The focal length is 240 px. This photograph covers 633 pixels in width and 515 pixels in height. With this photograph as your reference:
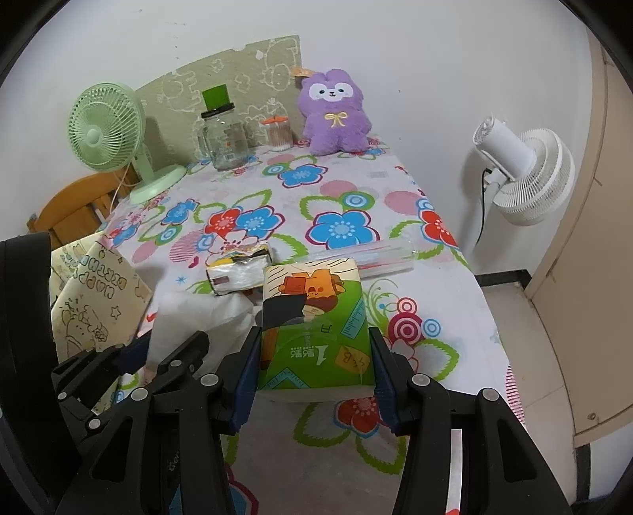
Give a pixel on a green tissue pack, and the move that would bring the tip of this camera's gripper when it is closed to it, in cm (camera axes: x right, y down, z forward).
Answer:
[317,329], offset (0.0, -1.1, -2.3)

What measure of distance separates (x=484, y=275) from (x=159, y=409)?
1251mm

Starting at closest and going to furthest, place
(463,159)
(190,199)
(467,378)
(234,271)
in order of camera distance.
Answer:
(467,378) → (234,271) → (190,199) → (463,159)

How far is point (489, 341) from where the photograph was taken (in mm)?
155

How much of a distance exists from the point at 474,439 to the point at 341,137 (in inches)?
18.99

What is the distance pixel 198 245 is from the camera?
29.0cm

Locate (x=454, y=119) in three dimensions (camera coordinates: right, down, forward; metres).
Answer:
(0.381, -0.413, 0.486)

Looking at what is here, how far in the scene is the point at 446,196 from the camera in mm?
667

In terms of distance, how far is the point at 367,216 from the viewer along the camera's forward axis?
284 millimetres

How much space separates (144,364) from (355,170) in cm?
38.7

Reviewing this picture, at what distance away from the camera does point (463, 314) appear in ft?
0.58

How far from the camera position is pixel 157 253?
0.29 metres

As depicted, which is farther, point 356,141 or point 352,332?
point 356,141

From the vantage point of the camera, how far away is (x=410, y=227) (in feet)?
0.86

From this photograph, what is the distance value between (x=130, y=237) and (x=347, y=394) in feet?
1.48

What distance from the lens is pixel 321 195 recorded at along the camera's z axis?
13.03 inches

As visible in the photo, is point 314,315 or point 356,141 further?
point 356,141

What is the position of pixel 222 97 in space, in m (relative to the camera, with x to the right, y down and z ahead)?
(-0.183, -0.346, 0.368)
